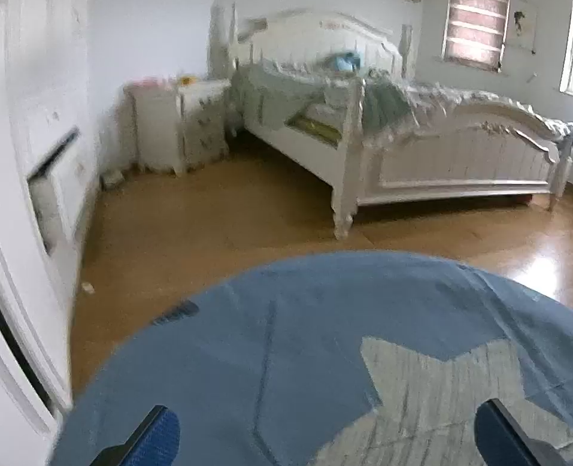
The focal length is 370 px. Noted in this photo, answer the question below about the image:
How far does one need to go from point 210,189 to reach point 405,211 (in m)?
1.178

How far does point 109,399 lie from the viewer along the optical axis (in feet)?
0.786

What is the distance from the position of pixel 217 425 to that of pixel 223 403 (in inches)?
0.80

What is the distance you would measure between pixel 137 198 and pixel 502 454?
7.734ft

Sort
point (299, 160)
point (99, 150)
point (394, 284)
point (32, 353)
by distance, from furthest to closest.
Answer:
point (99, 150)
point (299, 160)
point (32, 353)
point (394, 284)

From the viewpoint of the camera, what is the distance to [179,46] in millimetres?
2740

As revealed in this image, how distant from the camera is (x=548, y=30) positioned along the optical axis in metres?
2.812

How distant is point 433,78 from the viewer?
12.537 feet

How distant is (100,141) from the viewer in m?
2.369

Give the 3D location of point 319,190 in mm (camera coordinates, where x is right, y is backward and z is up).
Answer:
(198, -2268, 263)

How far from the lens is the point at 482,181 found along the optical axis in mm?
1945

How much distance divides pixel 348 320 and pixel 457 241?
64.59 inches

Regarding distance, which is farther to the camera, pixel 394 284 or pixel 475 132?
pixel 475 132

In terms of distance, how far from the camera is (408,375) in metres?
0.276

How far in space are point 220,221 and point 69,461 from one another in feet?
5.617

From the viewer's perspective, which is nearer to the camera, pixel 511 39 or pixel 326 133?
pixel 326 133

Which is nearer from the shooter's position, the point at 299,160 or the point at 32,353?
the point at 32,353

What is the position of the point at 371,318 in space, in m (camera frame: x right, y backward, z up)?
(0.081, -0.338, -0.081)

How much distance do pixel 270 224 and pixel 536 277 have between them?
1.356 m

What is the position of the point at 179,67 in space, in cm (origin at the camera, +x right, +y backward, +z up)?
(-91.2, -281.8, 142.5)

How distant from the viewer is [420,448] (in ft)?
0.703

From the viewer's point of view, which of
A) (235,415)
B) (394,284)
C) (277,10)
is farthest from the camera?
(277,10)

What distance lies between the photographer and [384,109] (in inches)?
57.51
